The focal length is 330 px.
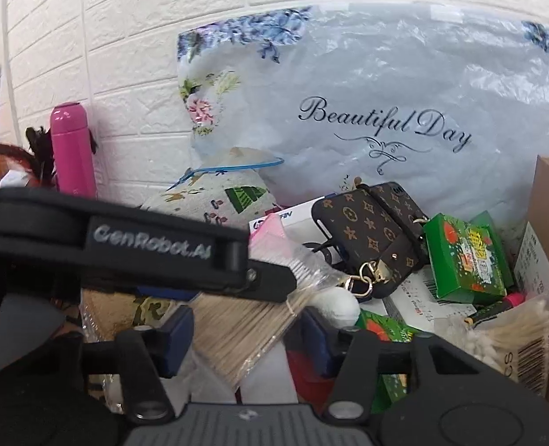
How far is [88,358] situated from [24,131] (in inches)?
29.96

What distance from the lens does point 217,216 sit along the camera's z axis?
0.847 ft

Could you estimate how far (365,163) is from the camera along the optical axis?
1.054 ft

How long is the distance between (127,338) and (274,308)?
8.4 cm

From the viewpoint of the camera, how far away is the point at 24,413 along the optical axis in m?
0.043

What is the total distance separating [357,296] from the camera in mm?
167

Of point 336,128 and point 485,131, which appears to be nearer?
point 485,131

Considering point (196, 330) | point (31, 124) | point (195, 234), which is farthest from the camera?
point (31, 124)

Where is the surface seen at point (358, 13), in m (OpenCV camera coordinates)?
(0.081, -0.194, 0.256)

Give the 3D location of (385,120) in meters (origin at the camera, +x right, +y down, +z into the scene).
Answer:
(0.106, -0.098, 0.295)

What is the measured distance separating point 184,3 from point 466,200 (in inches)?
15.42

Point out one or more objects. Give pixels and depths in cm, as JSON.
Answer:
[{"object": "patterned phone case", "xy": [373, 230], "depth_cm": 20.8}]

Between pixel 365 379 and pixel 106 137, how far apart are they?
53.2 cm

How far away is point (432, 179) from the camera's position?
0.967 ft

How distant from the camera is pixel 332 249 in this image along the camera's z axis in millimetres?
187

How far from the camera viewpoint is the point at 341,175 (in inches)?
13.28

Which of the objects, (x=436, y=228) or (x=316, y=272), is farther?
(x=436, y=228)

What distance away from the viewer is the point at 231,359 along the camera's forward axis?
0.470ft
